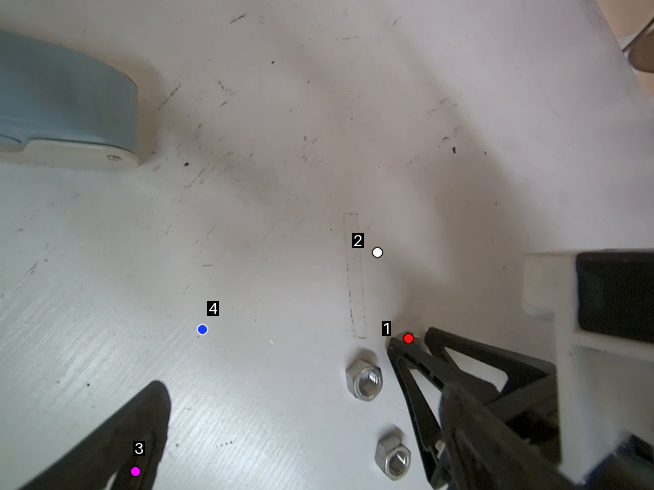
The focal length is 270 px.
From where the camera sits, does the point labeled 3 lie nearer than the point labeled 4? yes
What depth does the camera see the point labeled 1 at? approx. 0.225 m
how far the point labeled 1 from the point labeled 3 approx. 0.192 m
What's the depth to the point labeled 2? approx. 0.219 m
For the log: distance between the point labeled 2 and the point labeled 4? approx. 0.136 m
